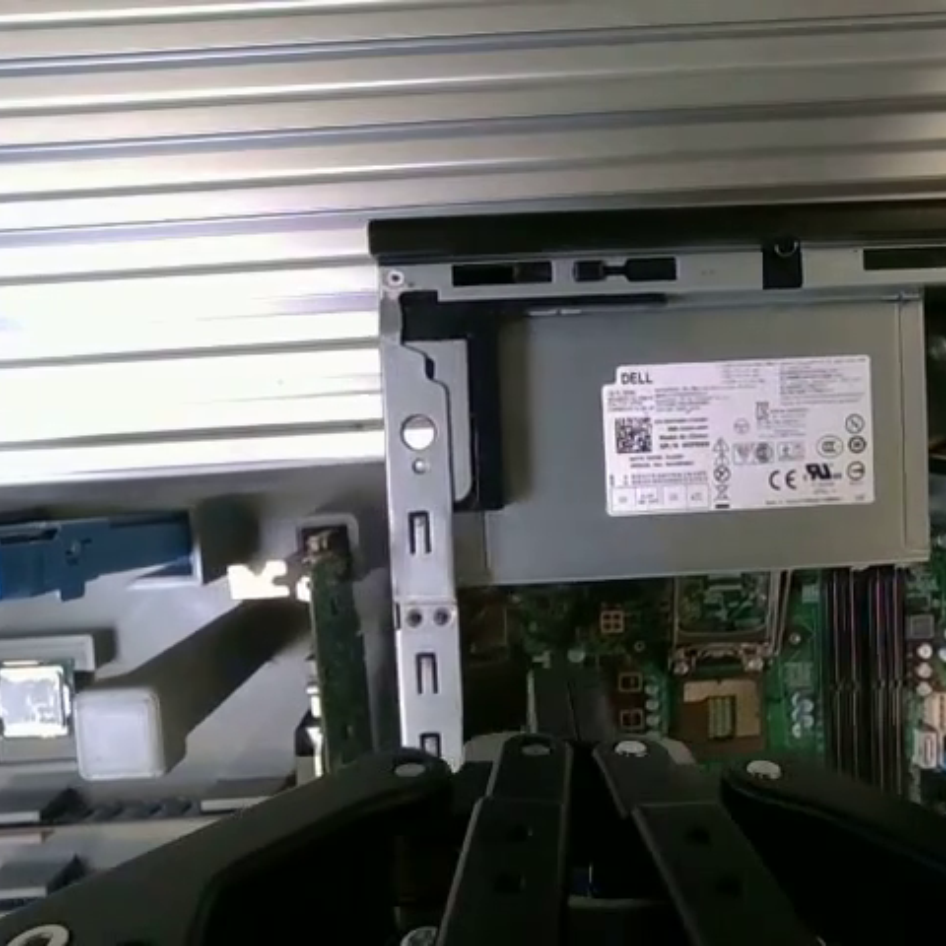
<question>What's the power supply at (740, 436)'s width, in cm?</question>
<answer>7.7 centimetres or so.</answer>
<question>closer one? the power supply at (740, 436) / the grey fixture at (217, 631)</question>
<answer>The power supply, by the look of it.</answer>
